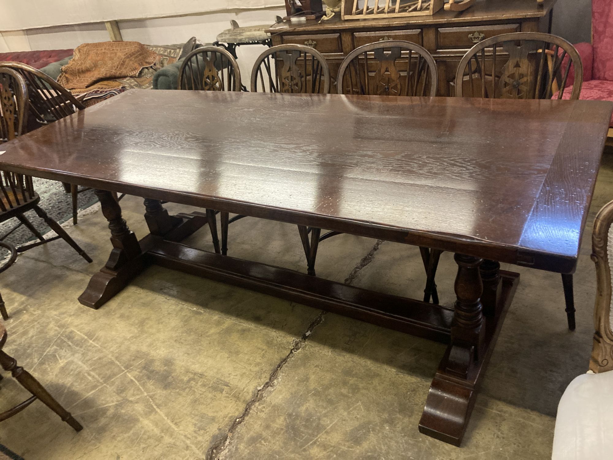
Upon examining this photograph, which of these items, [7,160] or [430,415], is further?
[7,160]

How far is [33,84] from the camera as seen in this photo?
246 centimetres

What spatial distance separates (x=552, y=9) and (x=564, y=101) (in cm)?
162

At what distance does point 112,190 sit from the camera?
1.44 m

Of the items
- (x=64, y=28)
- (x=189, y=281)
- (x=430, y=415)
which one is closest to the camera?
(x=430, y=415)

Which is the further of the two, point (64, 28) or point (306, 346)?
point (64, 28)

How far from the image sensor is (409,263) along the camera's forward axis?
7.11ft

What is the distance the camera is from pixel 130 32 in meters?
5.02

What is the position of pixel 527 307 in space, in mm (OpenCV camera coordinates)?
(878, 308, 1817)

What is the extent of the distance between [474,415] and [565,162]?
31.9 inches

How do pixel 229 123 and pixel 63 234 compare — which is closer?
pixel 229 123

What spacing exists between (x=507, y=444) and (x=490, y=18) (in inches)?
82.6

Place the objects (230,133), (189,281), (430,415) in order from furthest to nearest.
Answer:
(189,281)
(230,133)
(430,415)

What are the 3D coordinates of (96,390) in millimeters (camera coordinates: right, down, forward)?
(-782, 598, 1703)

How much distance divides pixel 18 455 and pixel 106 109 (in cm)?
153

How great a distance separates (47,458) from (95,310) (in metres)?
0.75

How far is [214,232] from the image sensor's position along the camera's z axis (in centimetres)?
228

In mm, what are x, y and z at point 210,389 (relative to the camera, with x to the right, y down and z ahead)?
(-346, 573, 1645)

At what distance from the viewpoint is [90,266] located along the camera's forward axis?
2.46 m

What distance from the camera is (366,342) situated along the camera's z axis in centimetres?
176

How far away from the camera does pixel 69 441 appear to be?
1536 mm

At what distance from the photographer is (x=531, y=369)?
155 cm

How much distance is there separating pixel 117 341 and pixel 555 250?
1.71 m
